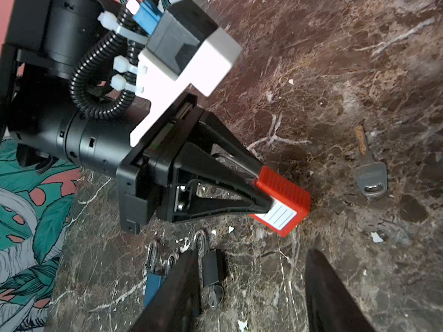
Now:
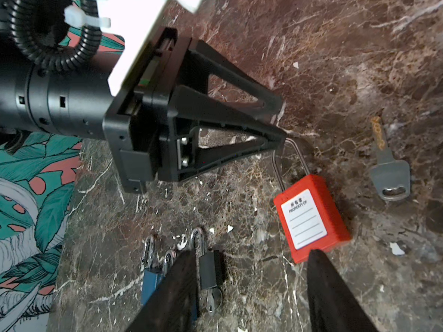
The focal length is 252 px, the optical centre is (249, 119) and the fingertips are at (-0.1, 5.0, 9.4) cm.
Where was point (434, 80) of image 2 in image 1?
[405, 94]
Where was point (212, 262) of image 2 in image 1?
[214, 261]
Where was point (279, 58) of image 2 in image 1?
[276, 75]
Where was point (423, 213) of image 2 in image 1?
[397, 205]
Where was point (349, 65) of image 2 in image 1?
[336, 82]
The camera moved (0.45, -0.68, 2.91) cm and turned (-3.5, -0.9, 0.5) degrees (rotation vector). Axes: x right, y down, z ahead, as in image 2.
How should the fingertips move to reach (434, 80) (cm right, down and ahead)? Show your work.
In image 1: (405, 94)
Lens distortion: small
Without the rotation = (405, 94) rotated by (3.5, 0.9, -0.5) degrees = (412, 77)
Shift in x = 412 - 434 = -22 px
Pixels from centre = 412 - 249 = 163 px
Depth = (focal length * move right - pixels from centre * move ahead) / shift = (252 * 0.45 - 163 * 2.91) / (-22) = (113.4 - 474.33) / (-22) = -360.93 / (-22) = 16.4 cm
Right of the camera: about 12.1 cm
Down from the camera: about -2.4 cm
Offset = (right, down, depth) - fingertips = (12.1, -2.4, 16.4) - (-0.1, 5.0, 9.4) = (12.2, -7.4, 7.0) cm
Between the fingers? no
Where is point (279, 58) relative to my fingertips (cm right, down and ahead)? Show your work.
In image 1: (276, 75)
Lens distortion: small
Without the rotation = (276, 75) rotated by (3.5, 0.9, -0.5) degrees = (280, 59)
Shift in x = 280 - 279 = 1 px, too small to triangulate
Depth by eye: about 25.9 cm
Right of the camera: about 3.1 cm
Down from the camera: about -5.9 cm
Offset = (right, down, depth) - fingertips = (3.1, -5.9, 25.9) - (-0.1, 5.0, 9.4) = (3.2, -10.9, 16.5) cm
Between the fingers? no
